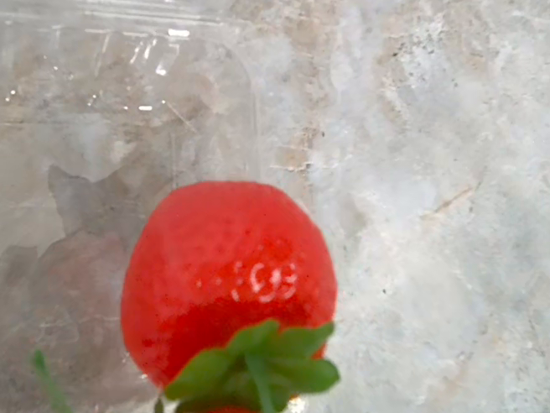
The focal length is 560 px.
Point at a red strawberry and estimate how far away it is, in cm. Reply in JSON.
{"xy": [232, 259], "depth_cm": 9.4}
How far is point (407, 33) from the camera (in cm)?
21.6
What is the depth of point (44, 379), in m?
0.151
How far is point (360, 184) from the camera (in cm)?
19.8
